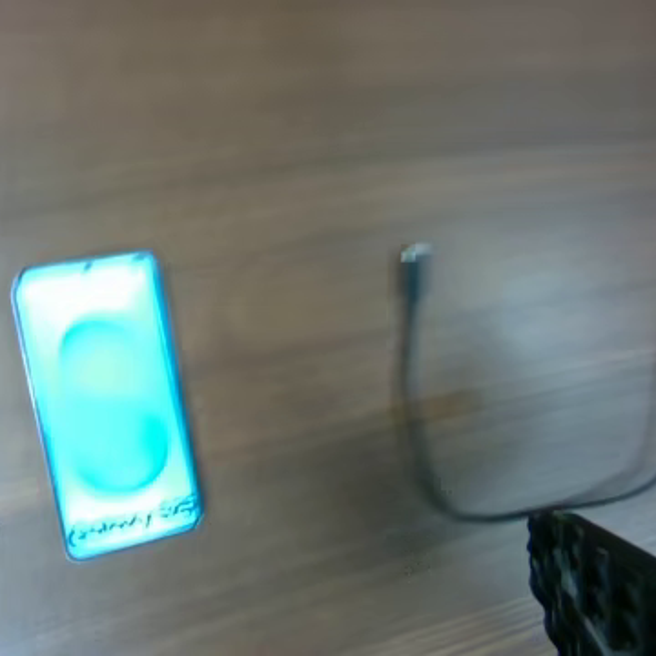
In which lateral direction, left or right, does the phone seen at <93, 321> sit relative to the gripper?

Left.

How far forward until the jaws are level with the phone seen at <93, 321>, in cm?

Approx. 20.1 cm.

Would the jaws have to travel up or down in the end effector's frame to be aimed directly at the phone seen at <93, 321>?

Down.

